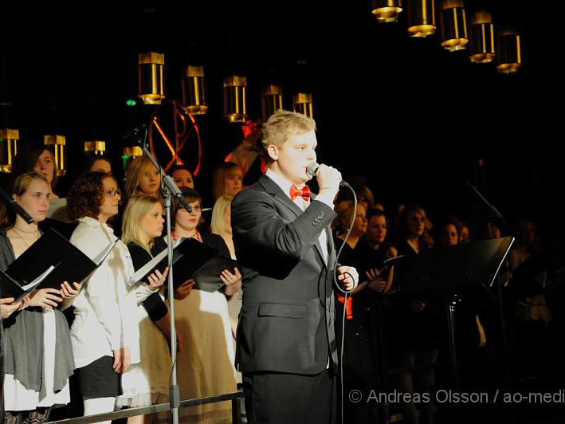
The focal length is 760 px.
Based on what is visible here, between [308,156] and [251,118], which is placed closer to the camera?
[308,156]

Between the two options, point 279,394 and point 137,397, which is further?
point 137,397

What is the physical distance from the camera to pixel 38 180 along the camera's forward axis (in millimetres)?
3881

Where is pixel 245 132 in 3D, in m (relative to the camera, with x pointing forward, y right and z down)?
(9.93, -0.49, -1.03)

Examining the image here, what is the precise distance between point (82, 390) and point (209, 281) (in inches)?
37.2

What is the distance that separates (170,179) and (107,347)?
1.06m

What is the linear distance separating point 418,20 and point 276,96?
3.10 m

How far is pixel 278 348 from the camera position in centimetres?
259

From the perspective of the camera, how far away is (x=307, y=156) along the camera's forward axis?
2831 millimetres

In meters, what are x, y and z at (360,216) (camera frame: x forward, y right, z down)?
(5.33, 0.55, 0.03)

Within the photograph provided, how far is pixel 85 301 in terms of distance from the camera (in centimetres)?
395

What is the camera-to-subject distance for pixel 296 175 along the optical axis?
282 cm

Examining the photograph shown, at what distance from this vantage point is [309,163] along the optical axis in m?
2.82

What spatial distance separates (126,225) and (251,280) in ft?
6.00

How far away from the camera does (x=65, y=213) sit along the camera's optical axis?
4905 mm

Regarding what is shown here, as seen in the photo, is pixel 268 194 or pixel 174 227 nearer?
pixel 268 194

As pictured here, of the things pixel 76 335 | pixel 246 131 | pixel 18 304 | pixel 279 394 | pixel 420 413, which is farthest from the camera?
pixel 246 131

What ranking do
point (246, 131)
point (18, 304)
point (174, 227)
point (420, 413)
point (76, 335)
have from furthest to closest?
point (246, 131) → point (420, 413) → point (174, 227) → point (76, 335) → point (18, 304)

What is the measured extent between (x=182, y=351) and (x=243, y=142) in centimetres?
548

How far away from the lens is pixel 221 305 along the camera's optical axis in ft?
15.0

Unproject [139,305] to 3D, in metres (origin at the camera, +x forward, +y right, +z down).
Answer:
(4.19, -0.79, 0.51)

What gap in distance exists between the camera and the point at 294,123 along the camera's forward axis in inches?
112

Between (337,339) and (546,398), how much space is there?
384 cm
